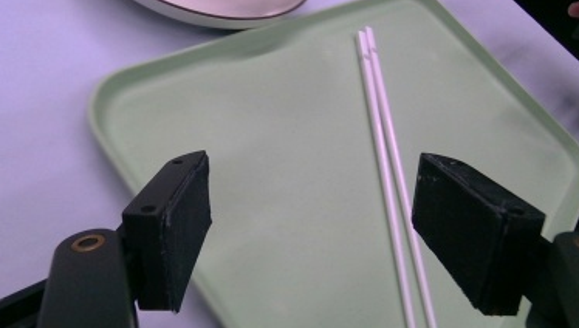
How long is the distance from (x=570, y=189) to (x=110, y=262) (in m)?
0.394

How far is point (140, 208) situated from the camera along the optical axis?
71mm

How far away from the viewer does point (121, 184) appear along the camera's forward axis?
17.0 cm

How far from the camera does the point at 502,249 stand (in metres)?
0.072

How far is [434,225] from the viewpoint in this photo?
9.6 centimetres

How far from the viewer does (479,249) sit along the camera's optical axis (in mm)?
77

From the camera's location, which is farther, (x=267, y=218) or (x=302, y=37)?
(x=302, y=37)

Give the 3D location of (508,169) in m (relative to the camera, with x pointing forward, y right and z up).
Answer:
(0.301, 0.193, -0.005)

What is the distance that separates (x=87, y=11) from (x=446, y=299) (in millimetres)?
291

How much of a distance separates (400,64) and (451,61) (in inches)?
3.05

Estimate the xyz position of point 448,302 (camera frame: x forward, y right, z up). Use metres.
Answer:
(0.209, 0.098, -0.086)

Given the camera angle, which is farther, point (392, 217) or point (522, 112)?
point (522, 112)

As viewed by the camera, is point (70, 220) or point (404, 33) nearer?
point (70, 220)

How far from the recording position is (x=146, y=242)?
7.0 cm

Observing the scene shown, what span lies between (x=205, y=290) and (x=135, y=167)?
7.2 cm

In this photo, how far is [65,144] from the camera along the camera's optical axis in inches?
6.62

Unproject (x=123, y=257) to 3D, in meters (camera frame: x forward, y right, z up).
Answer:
(0.065, -0.033, -0.019)

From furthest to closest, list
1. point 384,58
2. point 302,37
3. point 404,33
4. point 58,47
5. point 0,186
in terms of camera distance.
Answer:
point 404,33, point 384,58, point 302,37, point 58,47, point 0,186

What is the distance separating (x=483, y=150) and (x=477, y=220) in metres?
0.257

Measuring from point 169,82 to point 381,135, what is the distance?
0.503 ft

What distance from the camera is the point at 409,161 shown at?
10.12 inches

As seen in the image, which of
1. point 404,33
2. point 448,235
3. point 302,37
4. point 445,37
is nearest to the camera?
point 448,235

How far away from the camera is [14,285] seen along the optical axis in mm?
134
